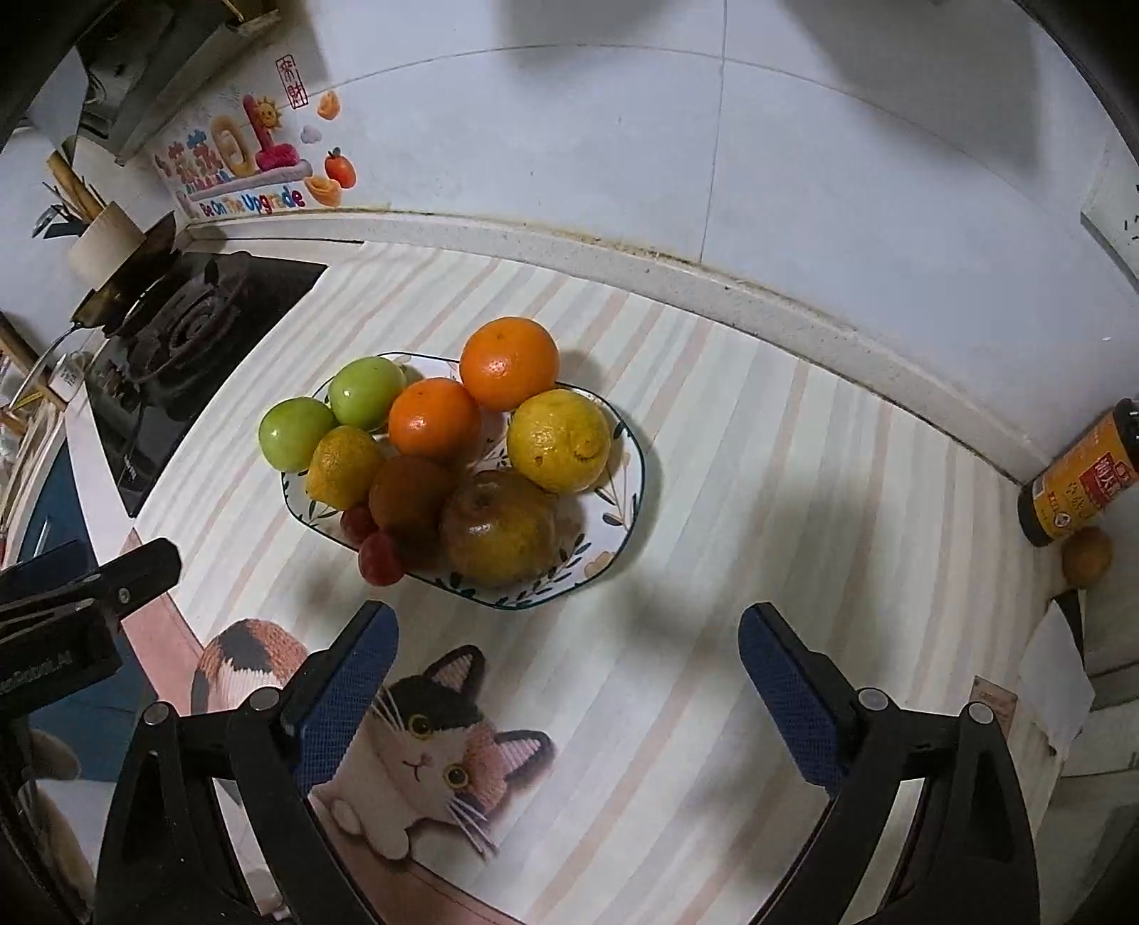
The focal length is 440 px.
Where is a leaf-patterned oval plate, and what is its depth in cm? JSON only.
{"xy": [627, 490], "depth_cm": 26.8}
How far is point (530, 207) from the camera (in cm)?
35.9
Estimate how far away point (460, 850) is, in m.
0.19
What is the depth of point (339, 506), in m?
0.26
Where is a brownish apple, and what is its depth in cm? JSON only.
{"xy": [497, 531], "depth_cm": 22.1}
